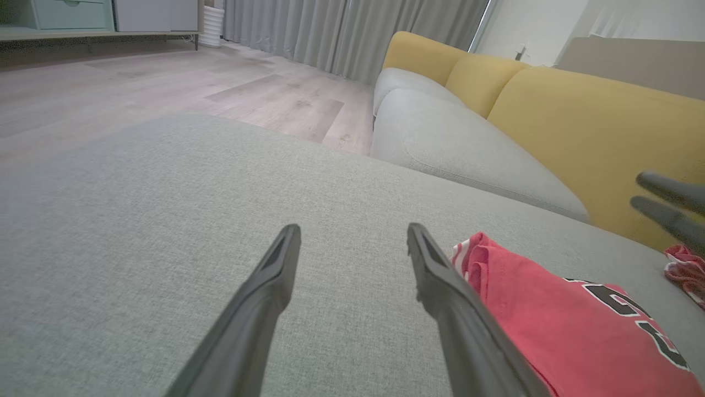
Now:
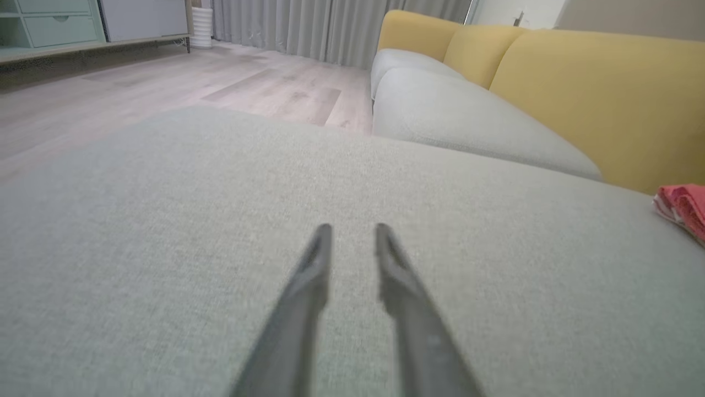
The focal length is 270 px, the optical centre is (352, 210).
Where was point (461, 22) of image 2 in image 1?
[466, 49]
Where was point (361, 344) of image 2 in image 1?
[351, 381]
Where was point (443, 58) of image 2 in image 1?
[445, 83]
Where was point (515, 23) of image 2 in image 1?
[517, 57]
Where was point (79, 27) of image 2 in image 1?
[88, 14]
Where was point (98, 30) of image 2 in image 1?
[107, 18]
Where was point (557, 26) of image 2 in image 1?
[557, 65]
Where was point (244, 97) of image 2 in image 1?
[247, 100]
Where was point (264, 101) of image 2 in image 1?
[267, 107]
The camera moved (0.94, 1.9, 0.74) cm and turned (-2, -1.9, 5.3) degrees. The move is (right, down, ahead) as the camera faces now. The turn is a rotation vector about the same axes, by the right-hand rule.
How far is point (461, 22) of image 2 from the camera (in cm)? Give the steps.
Same point in image 1: (466, 49)
Lens distortion: small
With the camera's turn undone = (466, 49) rotated by (2, 1.9, -5.3) degrees = (463, 23)
Disparity in x = 463 - 461 = 2 px, too small to triangulate
Depth ≈ 306.5 cm
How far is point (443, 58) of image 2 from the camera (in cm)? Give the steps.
Same point in image 1: (445, 83)
Lens distortion: small
With the camera's turn undone = (445, 83) rotated by (2, 1.9, -5.3) degrees = (444, 61)
Disparity in y = 61 - 58 = 3 px, too small to triangulate
Depth ≈ 248.2 cm
